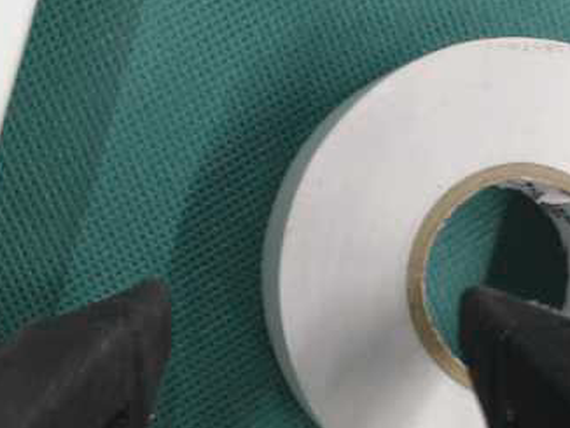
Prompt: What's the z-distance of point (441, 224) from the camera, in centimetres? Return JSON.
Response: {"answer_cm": 16.8}

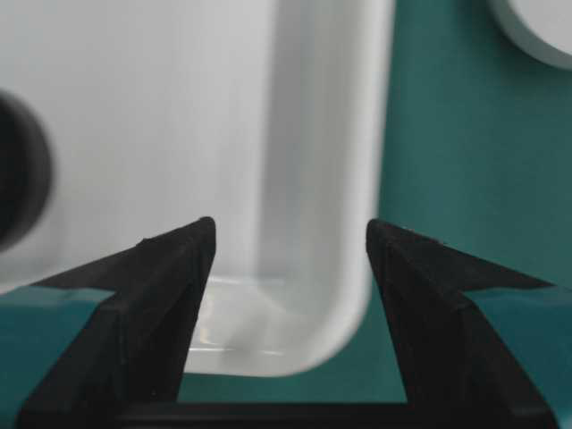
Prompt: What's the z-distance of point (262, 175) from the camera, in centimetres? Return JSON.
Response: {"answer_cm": 22.4}

